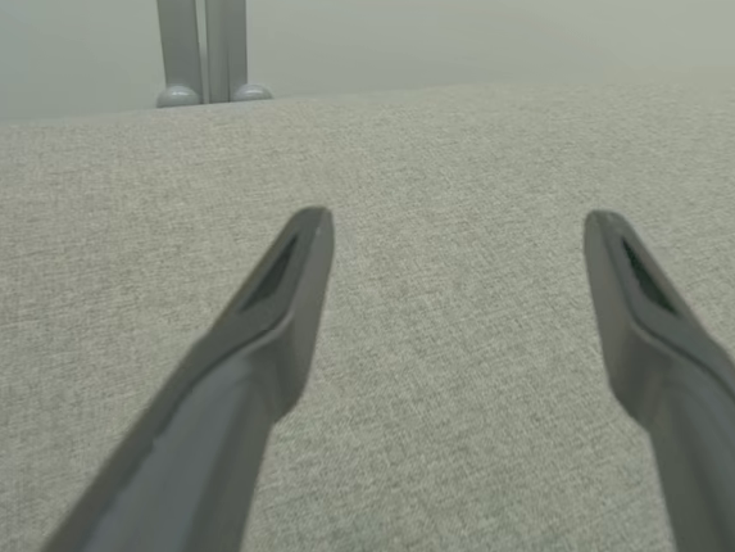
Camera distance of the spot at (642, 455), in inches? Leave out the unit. 7.2
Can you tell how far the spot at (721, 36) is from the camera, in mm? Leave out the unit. 838
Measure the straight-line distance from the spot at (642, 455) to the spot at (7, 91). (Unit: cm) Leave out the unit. 60.8
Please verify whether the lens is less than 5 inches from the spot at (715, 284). No
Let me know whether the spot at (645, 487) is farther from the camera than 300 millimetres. No
